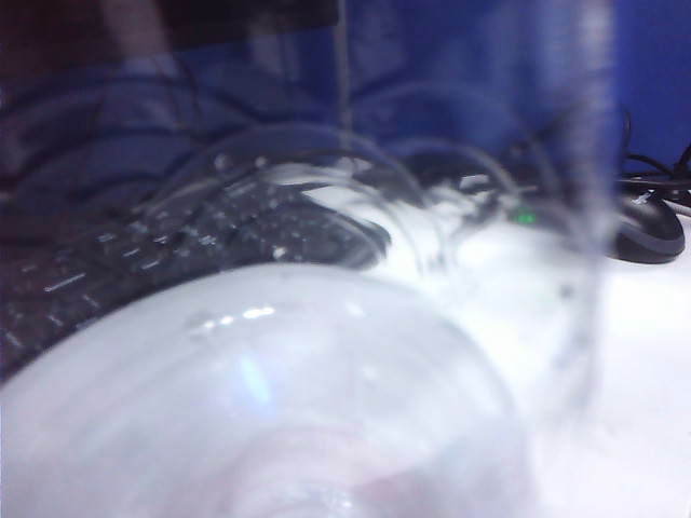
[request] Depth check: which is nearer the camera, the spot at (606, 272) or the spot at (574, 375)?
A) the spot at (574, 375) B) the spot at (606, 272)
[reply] A
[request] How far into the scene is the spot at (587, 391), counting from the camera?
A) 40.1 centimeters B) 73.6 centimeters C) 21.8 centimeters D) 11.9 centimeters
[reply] C
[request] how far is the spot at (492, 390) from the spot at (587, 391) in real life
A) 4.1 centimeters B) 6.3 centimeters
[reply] A
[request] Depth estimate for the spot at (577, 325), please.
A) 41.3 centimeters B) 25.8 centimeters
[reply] B
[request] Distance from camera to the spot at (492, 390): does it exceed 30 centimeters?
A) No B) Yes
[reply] A
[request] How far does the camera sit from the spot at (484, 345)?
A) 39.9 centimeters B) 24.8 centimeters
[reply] B
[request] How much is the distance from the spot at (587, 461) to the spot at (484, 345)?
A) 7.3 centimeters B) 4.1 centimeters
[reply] A
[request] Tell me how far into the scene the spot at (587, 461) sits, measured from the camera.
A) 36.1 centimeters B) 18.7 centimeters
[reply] B
